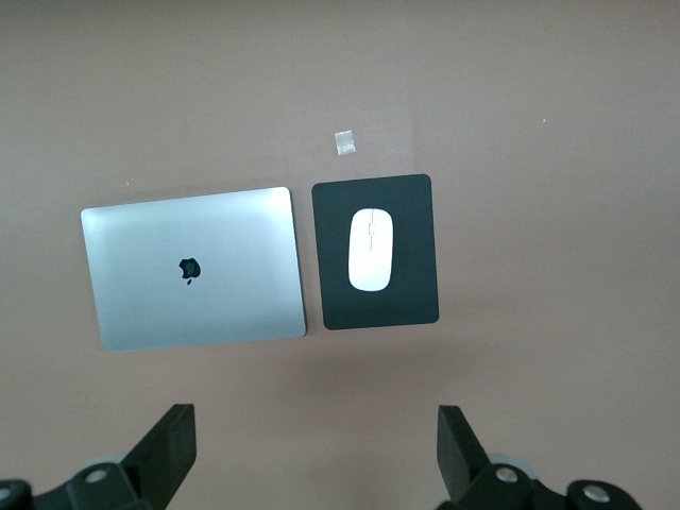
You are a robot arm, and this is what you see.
[request] What distance along the pointing axis separates the jaws from the mouse near x=371, y=249?
[reply] 40.0 centimeters
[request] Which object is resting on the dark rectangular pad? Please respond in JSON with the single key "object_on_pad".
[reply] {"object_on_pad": "white computer mouse"}
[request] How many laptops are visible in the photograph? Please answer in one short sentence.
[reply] There is one laptop visible.
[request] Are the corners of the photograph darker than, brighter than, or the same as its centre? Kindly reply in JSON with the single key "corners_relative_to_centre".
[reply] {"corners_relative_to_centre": "darker"}
[request] In the wrist camera's image, what's the vertical gap between the mouse near x=371, y=249 and the gripper's pointing direction?
[reply] 4.2 centimeters up
